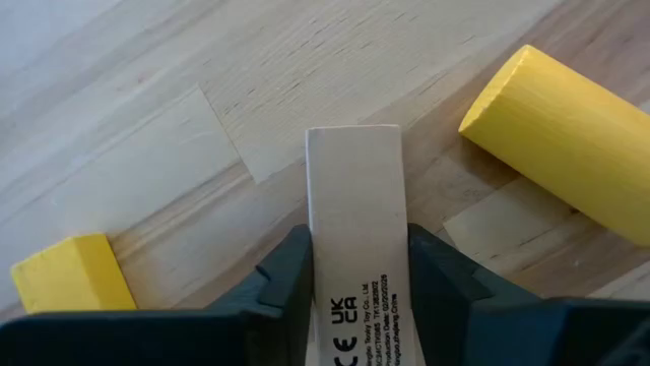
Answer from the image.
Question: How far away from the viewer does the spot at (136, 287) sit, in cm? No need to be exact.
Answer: 12 centimeters

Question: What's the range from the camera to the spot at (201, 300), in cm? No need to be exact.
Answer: 11 centimeters

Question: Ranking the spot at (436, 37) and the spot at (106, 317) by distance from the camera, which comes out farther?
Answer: The spot at (436, 37)

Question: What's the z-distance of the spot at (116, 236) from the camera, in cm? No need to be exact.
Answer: 12 centimeters

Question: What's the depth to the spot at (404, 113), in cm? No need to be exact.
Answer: 11 centimeters

